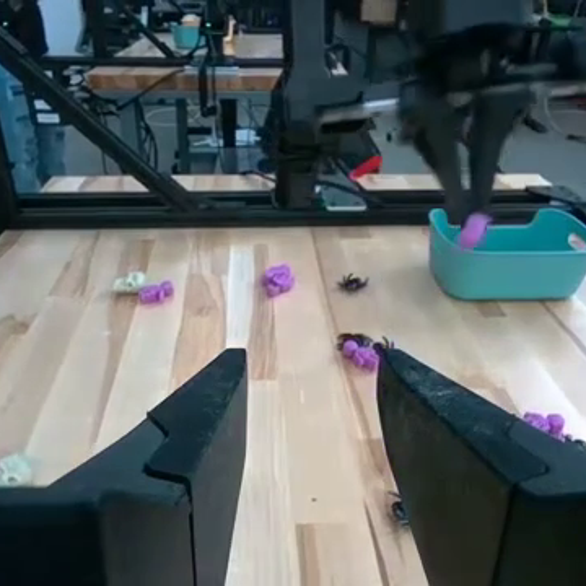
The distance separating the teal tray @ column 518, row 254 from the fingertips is 43.3 cm.
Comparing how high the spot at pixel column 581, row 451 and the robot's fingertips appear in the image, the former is lower.
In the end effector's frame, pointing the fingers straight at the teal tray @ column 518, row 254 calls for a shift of 21.0 cm right and 8.4 cm down.
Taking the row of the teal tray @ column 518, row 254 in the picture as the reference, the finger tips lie below it.
